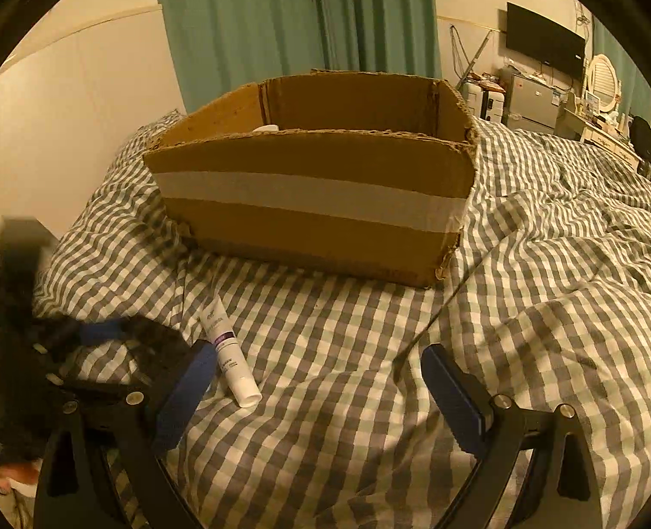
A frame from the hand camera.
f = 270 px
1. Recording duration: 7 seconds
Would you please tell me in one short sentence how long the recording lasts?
The recording lasts 7 seconds.
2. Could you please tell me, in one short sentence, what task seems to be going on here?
The gripper seems to be picking up a white tube, perhaps to put it in the cardboard box.
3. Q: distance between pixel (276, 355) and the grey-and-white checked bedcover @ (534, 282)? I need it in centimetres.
Approx. 24.2 cm
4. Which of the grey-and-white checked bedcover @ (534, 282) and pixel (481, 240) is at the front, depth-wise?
The grey-and-white checked bedcover @ (534, 282)
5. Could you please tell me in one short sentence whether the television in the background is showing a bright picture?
No, the television's screen is dark.
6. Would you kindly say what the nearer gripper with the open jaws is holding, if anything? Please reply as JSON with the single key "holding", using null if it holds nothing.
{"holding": null}
